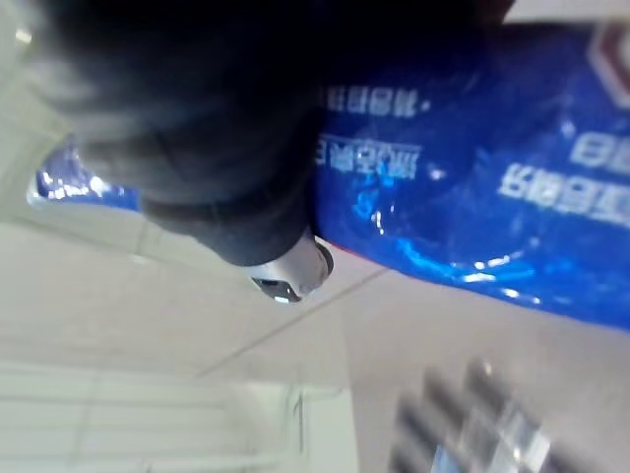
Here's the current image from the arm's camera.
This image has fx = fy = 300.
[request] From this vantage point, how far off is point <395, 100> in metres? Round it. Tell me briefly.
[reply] Roughly 0.06 meters from the viewpoint.
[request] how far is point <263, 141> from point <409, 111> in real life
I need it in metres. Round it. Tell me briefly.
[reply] Best guess: 0.03 meters.
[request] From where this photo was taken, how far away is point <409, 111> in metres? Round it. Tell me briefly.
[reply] Around 0.06 meters.
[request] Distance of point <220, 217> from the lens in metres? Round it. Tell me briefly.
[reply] I'd say 0.07 meters.
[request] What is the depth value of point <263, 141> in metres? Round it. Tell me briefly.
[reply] Roughly 0.06 meters.
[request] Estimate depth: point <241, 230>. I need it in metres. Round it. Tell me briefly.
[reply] 0.08 meters, roughly.
